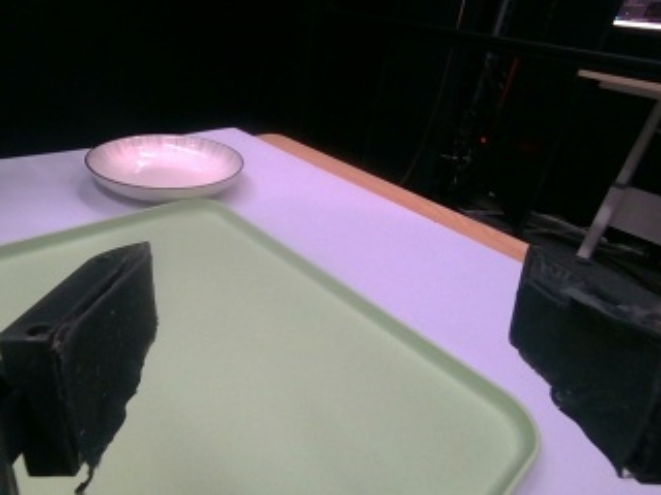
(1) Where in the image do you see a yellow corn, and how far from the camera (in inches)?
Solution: I can't spot any yellow corn.
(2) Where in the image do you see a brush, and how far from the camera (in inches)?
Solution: No brush in view, so I can't say.
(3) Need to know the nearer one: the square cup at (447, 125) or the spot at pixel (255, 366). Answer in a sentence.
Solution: I don't see the square cup anywhere in the frame.
(4) Find a plate. Give the pixel, then the depth in inches.
Solution: (164, 161), 23 inches
